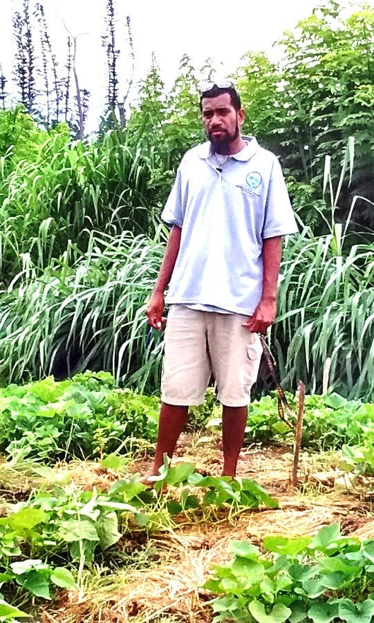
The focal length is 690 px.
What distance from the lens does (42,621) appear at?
159 centimetres

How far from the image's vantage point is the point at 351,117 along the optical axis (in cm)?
451

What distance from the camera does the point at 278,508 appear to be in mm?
2191

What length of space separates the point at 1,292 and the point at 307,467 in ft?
10.4

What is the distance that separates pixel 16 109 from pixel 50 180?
2108mm

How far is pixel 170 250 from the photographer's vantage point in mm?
2584

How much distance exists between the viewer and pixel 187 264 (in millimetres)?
2389

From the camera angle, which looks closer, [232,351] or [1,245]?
[232,351]

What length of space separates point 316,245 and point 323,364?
86cm

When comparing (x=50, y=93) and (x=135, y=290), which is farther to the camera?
(x=50, y=93)

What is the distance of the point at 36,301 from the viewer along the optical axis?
448 cm

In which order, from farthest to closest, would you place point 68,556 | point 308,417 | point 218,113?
point 308,417 > point 218,113 > point 68,556

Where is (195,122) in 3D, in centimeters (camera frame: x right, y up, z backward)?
(7, 151, -548)

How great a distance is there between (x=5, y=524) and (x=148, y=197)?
4151 mm

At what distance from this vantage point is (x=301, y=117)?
4.95 m

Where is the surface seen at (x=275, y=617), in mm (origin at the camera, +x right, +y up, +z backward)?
(182, -628, -1415)

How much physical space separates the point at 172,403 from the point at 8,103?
6.20m

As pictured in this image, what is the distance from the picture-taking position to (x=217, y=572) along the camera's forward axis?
5.01ft

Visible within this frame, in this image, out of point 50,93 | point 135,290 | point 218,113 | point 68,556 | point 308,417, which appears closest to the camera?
point 68,556

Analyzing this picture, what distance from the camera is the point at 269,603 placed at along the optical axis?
147 cm

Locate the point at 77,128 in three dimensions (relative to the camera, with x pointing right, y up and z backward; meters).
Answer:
(-1.22, 2.03, -7.64)

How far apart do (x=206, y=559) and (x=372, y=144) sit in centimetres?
344

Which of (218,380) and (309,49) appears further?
(309,49)
